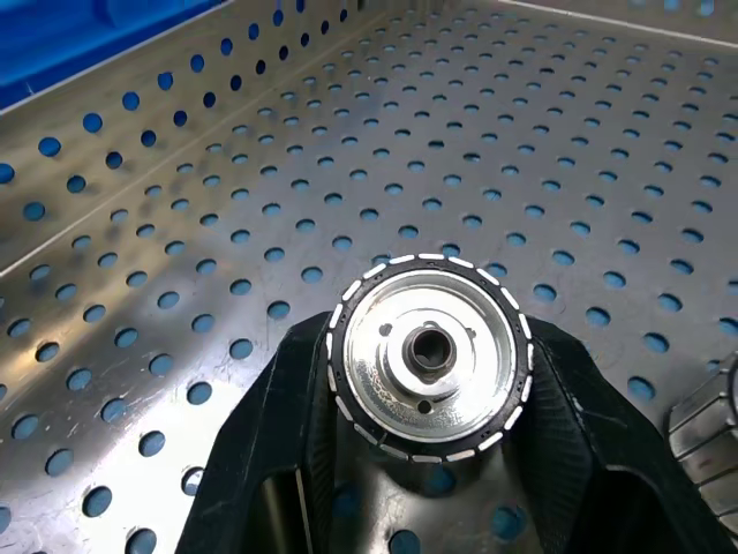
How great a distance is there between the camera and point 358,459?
0.10 m

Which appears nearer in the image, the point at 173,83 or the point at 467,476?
the point at 467,476

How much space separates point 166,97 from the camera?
163 millimetres

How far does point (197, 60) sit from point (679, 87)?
0.20 meters

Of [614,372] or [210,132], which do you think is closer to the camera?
[614,372]

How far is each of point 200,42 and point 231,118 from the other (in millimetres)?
32

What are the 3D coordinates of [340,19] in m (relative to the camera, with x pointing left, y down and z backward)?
(0.010, -0.133, -0.227)

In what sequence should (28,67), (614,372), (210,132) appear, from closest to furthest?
(614,372) → (28,67) → (210,132)

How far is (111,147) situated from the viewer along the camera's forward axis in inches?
6.05

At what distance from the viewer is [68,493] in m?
0.10

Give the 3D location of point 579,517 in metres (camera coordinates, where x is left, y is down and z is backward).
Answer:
(-0.030, 0.033, -0.062)

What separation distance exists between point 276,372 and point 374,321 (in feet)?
0.07

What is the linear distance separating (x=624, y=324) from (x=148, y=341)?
0.13 m

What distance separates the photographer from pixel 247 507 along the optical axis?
0.06 m

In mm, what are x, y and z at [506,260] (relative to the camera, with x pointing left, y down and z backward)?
(-44, -6, -136)

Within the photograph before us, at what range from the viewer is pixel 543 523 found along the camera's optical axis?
7.5 cm

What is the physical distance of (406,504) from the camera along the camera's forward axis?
3.68 inches

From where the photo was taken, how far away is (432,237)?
0.14 meters

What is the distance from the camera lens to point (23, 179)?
0.444ft

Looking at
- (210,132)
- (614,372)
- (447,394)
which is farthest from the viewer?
(210,132)

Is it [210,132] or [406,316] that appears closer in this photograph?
[406,316]

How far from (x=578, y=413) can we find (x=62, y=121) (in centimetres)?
15.8

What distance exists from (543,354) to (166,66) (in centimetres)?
15.5
